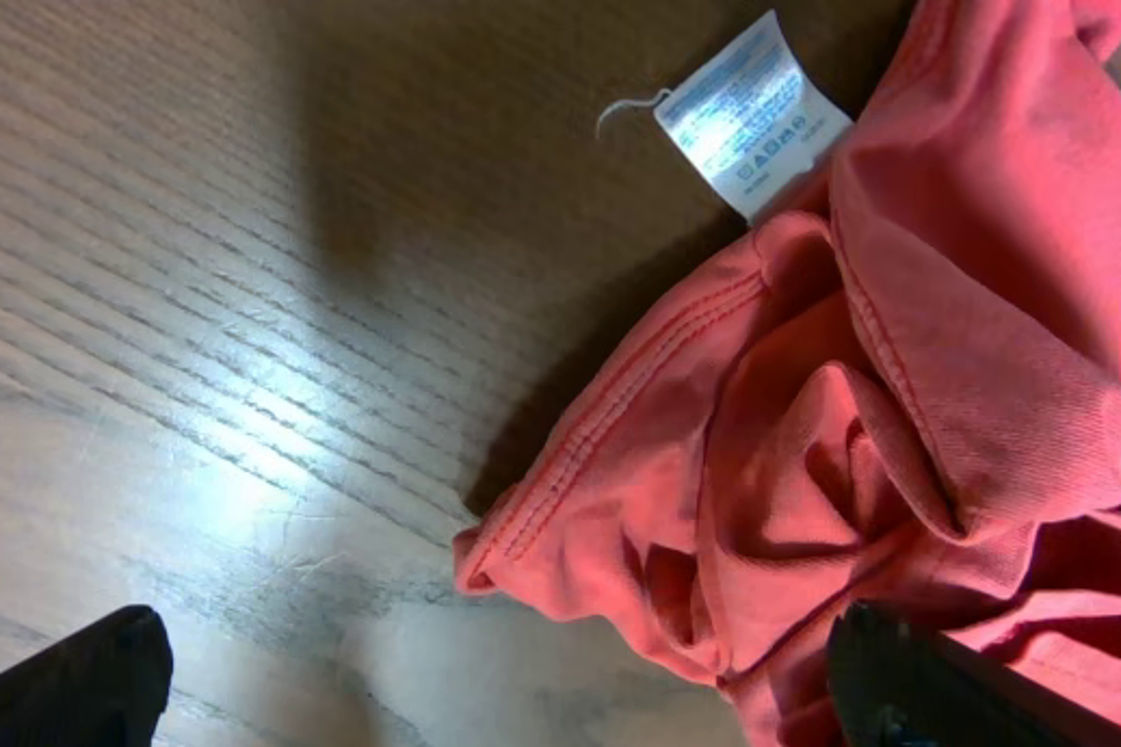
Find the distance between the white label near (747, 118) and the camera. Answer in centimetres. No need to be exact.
approx. 16cm

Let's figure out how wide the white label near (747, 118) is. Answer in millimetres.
approx. 32mm

